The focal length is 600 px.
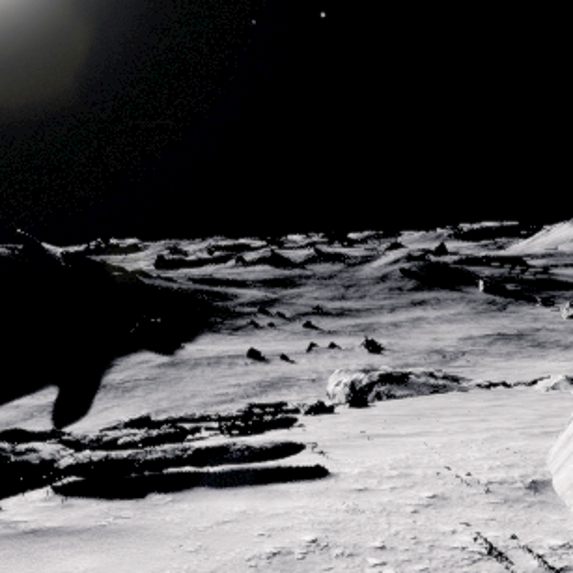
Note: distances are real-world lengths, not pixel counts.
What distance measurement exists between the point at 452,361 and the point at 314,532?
6499 centimetres

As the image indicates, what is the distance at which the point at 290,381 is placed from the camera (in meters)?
54.3

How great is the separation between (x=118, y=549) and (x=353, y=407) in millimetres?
17243

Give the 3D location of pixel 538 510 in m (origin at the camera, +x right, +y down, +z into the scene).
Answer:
(1.47, 1.38, 3.81)

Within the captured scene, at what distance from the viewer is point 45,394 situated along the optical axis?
188ft

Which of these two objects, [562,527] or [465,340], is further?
[465,340]

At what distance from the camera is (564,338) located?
87.4 metres

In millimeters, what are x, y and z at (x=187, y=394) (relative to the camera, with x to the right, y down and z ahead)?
(-8844, 9772, 51180)

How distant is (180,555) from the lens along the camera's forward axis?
285 cm

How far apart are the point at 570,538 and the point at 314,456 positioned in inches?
125

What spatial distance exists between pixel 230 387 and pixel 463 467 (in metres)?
48.8

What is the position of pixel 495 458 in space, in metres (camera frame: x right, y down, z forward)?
(1.87, 1.64, 5.86)

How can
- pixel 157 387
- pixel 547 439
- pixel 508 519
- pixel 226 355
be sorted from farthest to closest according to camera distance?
1. pixel 226 355
2. pixel 157 387
3. pixel 547 439
4. pixel 508 519

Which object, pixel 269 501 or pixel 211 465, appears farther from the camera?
pixel 211 465

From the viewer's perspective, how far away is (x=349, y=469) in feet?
17.3

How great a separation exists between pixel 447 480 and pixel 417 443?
2.63 meters

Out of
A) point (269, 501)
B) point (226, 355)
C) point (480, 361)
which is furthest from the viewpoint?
point (226, 355)

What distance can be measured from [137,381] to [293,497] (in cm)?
5713

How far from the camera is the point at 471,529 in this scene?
3408 mm

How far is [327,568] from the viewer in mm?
2742

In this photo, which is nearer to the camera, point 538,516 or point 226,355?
point 538,516

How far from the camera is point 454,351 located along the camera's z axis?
74750 millimetres

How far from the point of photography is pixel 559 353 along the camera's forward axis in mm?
74321
